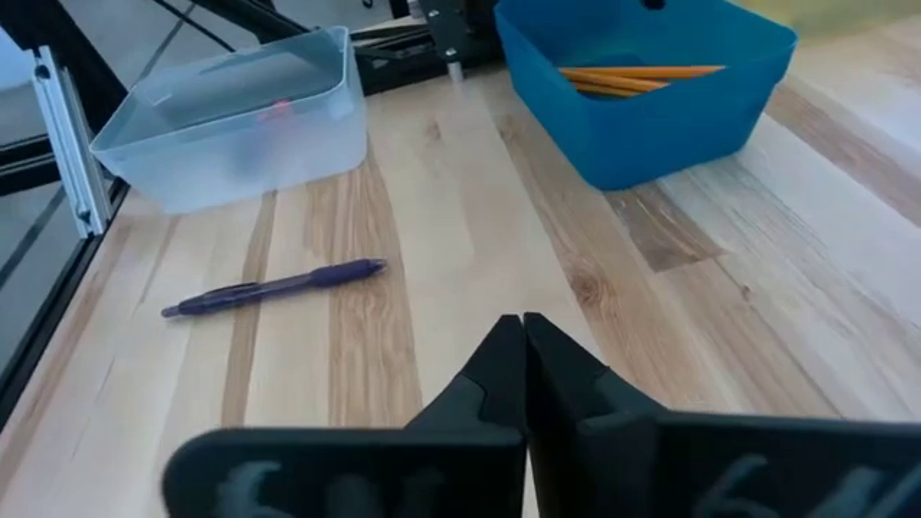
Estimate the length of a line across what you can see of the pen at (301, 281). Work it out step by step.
Real span ≈ 14.3 cm
Edges: (161, 312), (385, 263)
Span in pixels = √((385 - 161)² + (312 - 263)²) = 229 px
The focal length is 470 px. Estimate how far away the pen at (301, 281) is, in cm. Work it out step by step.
Depth = focal length · real span / span in pixels = 470 · 14.3 / 229 = 29.3 cm
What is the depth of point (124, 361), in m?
0.27
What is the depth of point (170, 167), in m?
0.33
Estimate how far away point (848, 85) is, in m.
0.33
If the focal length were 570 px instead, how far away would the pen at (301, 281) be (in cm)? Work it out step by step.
Depth = focal length · real span / span in pixels = 570 · 14.3 / 229 = 35.6 cm
